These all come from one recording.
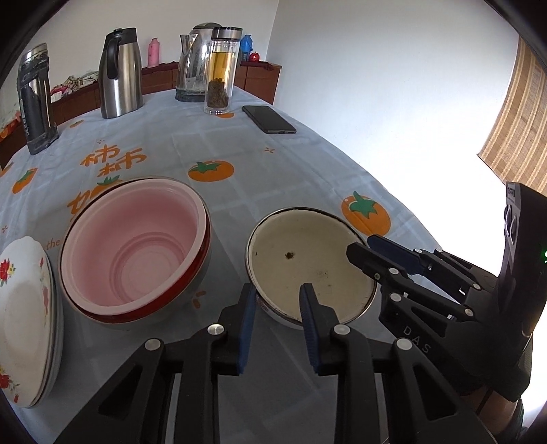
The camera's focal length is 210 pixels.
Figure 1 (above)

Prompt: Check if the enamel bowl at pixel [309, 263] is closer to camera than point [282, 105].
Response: Yes.

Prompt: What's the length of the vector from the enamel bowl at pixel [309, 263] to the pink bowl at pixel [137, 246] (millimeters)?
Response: The distance is about 157 millimeters.

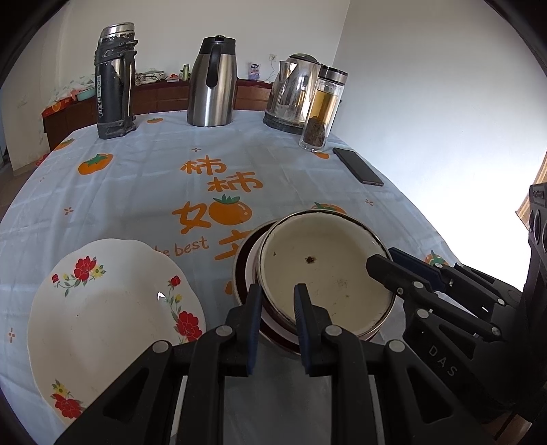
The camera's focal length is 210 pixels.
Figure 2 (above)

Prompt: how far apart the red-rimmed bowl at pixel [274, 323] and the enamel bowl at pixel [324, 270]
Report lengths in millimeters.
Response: Best guess: 72 millimeters.

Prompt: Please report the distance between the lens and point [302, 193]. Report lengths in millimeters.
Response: Looks like 335 millimeters.

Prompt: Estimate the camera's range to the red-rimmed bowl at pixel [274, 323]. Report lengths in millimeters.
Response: It's roughly 121 millimeters from the lens.

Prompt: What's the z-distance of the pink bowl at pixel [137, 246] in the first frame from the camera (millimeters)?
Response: The camera is 158 millimeters from the pink bowl at pixel [137, 246] in the first frame.

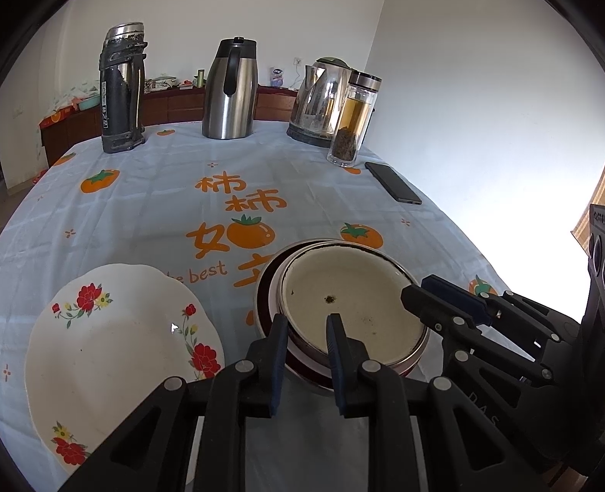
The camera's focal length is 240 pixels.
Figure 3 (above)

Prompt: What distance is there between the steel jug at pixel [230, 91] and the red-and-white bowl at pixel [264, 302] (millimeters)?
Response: approx 471 millimeters

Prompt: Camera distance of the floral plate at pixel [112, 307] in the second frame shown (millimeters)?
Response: Looks like 136 millimeters.

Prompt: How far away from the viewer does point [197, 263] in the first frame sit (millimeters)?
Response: Depth: 111 millimeters.

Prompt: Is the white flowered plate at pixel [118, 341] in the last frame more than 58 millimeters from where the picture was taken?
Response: Yes.

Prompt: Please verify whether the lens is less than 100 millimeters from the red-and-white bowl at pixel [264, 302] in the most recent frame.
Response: No.

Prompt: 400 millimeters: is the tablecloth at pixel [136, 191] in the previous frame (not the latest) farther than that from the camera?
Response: No.

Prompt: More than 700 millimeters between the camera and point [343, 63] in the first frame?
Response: Yes.

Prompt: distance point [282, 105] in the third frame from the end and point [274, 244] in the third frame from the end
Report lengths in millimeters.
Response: I get 2461 millimeters.

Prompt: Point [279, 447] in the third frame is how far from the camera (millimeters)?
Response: I'd say 119 millimeters.

